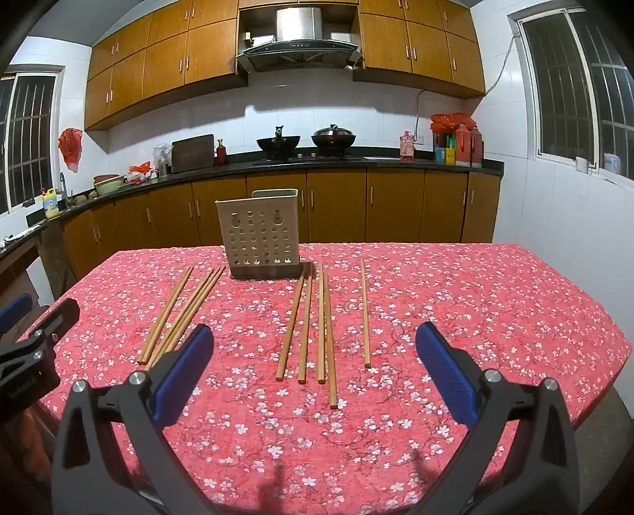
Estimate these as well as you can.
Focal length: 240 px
Tell me whether the surface at column 370, row 445 is closer to the camera than the surface at column 181, row 121.
Answer: Yes.
How far off is the surface at column 275, row 140 from the surface at column 370, row 445?
Answer: 5.4 feet.
distance from camera to the surface at column 157, row 125?
Answer: 5.4 feet.
Measured from the camera, is the surface at column 275, row 140 farther than the surface at column 182, row 269?
Answer: Yes.
Say the depth of the surface at column 266, row 315.
Answer: 1.1 feet.
distance camera the surface at column 367, row 127
Answer: 6.0 feet.
Estimate the distance that separates the surface at column 182, row 269 and the surface at column 367, row 127.
Answer: 6.2 feet.
